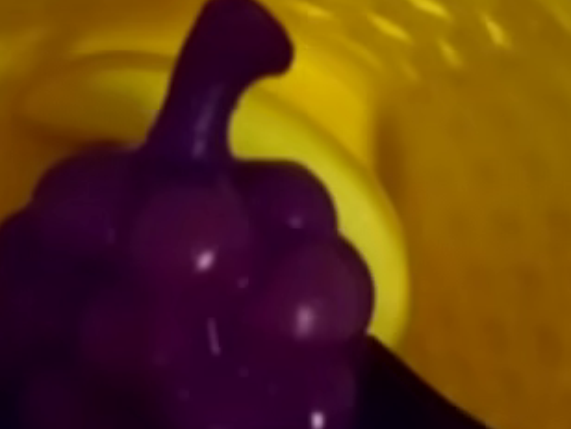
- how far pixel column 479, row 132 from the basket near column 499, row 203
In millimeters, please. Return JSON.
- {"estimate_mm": 21}
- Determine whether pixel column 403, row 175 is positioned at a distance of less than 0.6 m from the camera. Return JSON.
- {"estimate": true}
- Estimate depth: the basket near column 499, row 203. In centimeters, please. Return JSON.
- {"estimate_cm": 20.1}
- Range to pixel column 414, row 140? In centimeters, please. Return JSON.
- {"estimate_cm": 22.7}
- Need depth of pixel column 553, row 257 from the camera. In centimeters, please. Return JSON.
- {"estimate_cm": 18.5}
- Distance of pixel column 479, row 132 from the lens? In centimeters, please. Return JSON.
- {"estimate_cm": 20.4}
